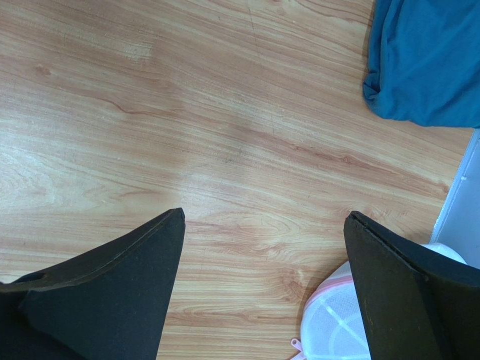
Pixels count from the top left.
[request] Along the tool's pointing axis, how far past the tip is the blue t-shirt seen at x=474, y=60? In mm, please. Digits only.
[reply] 194
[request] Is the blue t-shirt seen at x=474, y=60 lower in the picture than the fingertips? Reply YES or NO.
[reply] NO
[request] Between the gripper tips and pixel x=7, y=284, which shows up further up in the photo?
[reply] the gripper tips
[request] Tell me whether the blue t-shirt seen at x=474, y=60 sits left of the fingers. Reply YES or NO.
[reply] NO
